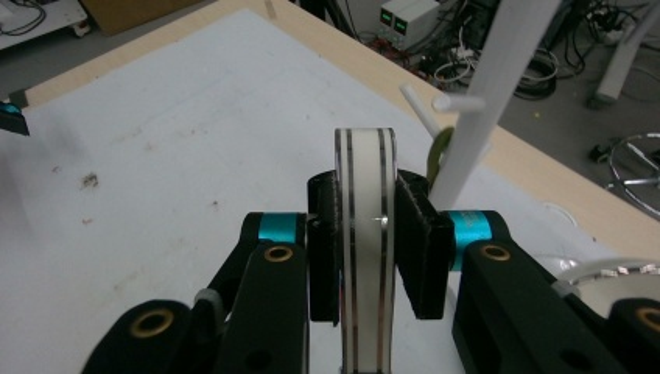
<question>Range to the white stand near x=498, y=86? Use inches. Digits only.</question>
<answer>6.0</answer>
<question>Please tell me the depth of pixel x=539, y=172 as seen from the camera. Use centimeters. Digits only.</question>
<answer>39.0</answer>
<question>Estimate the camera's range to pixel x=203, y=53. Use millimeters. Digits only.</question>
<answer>511</answer>
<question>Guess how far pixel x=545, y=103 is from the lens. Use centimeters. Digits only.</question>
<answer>128.7</answer>
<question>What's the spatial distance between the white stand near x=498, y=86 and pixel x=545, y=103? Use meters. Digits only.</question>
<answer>1.386</answer>
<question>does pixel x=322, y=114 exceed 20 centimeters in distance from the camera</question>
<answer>yep</answer>
